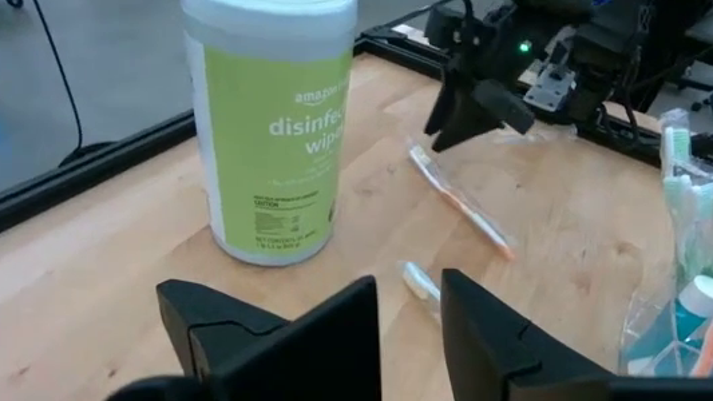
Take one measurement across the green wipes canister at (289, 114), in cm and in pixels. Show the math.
True size ≈ 9.8 cm
Edges: (195, 114), (344, 114)
Size in the image = 344 − 195 = 149 px
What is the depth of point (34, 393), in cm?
26.7
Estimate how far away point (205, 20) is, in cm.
23.7
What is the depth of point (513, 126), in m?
0.387
